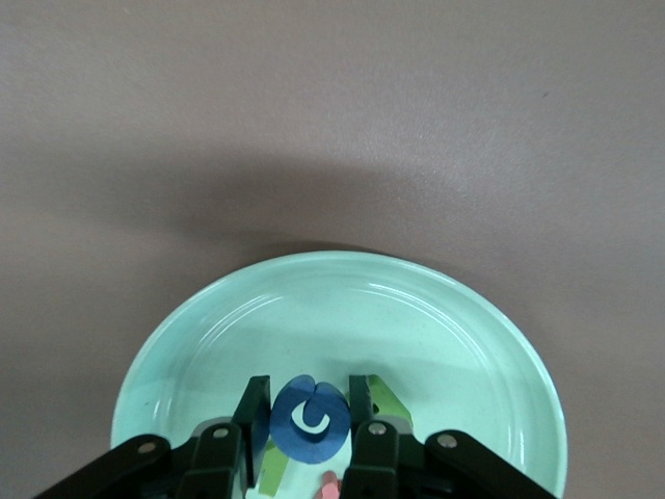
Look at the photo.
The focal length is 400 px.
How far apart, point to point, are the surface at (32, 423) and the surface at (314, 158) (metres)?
The distance from the surface at (32, 423) to the surface at (314, 158) is 0.196 m.
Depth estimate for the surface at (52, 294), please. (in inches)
Looking through the camera, the surface at (52, 294) is about 7.5 in away.
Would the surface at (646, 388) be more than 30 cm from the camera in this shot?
no
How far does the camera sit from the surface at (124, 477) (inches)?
From the lens, the surface at (124, 477) is about 3.8 in away.
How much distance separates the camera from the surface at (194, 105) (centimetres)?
The estimated depth of the surface at (194, 105) from the camera is 17.3 cm.
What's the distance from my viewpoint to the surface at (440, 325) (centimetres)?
From where the picture was taken, the surface at (440, 325) is about 18.4 cm away.
